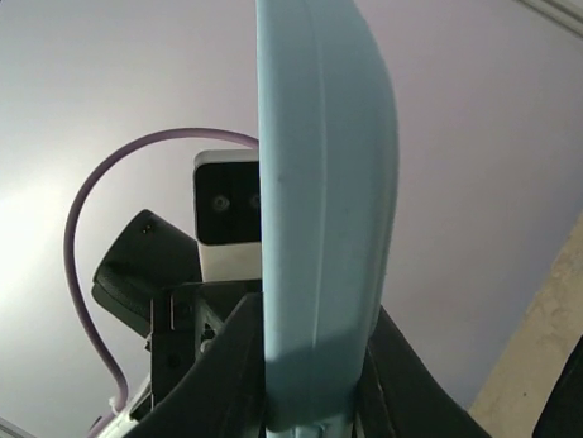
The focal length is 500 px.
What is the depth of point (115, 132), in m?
0.776
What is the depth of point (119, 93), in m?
0.773
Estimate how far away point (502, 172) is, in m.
0.783
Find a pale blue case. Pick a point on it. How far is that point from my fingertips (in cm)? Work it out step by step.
Where the fingertips would meet: at (310, 319), depth ≈ 9.6 cm
Pale blue case: at (328, 114), depth ≈ 5.5 cm
Ahead = object depth − fingertip depth = 5.5 − 9.6 = -4.1 cm
Right of the fingertips ≈ 0.2 cm
Down from the fingertips ≈ -3.7 cm
Distance = √(ahead² + right² + down²) = √((-4.1)² + 0.2² + (-3.7)²) = 5.5 cm
